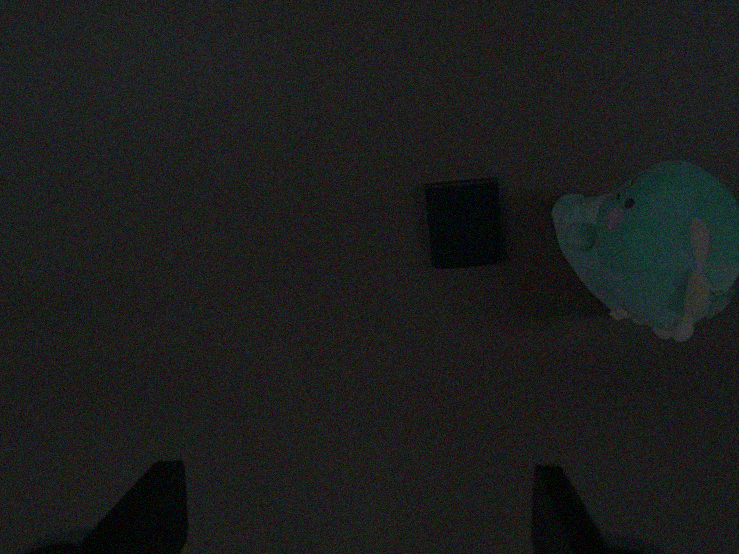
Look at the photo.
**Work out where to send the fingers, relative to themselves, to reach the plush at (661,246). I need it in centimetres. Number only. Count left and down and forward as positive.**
-19.3, -4.4, 25.2

